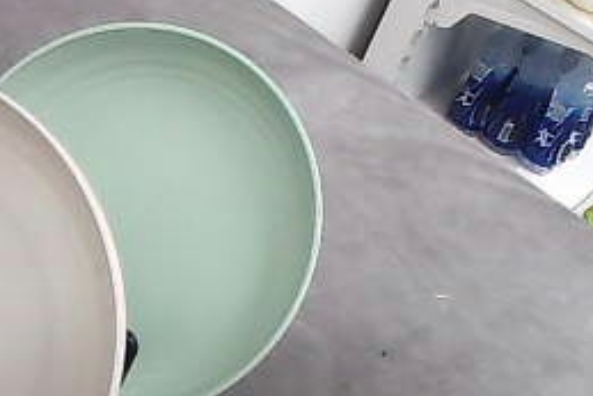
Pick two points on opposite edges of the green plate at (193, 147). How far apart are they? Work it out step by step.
Actual size ≈ 19.1 cm
Opposite edges: (121, 23), (246, 373)
Apparent size = √((246 − 121)² + (373 − 23)²) = 372 px
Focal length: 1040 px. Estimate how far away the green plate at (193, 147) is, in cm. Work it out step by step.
Depth = focal length × actual size / apparent size = 1040 × 19.1 / 372 = 53.4 cm
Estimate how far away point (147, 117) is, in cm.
55.6
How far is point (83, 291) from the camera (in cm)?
39.6
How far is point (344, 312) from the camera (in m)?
0.720
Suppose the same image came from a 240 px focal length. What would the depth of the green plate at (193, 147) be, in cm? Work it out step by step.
Depth = focal length × actual size / apparent size = 240 × 19.1 / 372 = 12.3 cm
